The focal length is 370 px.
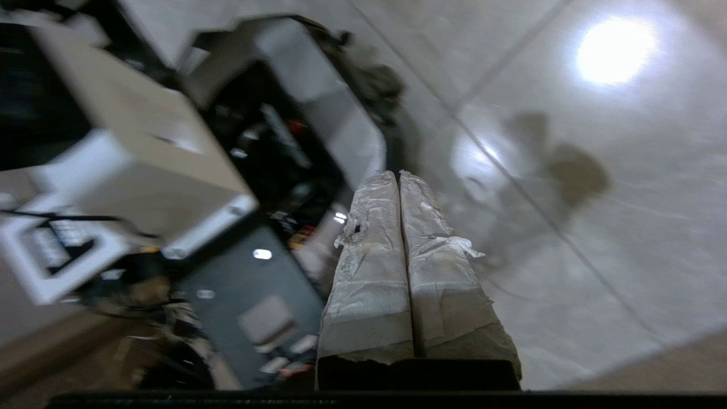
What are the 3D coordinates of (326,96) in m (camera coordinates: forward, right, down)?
(0.590, -0.063, -0.176)

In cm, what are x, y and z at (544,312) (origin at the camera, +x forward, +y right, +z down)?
(72.1, 35.7, 21.1)

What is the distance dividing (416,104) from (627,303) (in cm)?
53.7

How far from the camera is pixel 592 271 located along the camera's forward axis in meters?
0.66

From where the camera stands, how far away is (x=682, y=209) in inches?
22.35

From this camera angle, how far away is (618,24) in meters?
0.55

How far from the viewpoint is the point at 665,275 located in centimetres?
60.3

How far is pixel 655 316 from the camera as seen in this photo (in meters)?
0.63

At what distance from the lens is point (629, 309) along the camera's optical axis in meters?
0.65

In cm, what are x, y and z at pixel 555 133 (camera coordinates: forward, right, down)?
(63.1, 33.1, -12.6)

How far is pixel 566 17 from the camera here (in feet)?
1.92

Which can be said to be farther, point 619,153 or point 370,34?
point 370,34

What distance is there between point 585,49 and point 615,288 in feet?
1.36

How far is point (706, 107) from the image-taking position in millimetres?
524

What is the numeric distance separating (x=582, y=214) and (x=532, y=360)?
0.33 metres

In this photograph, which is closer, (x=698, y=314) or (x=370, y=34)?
(x=698, y=314)

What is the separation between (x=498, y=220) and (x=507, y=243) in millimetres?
50

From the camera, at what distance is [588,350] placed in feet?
2.29

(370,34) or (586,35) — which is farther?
(370,34)

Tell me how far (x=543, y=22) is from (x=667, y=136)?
0.26m

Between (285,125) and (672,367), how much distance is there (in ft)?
2.65
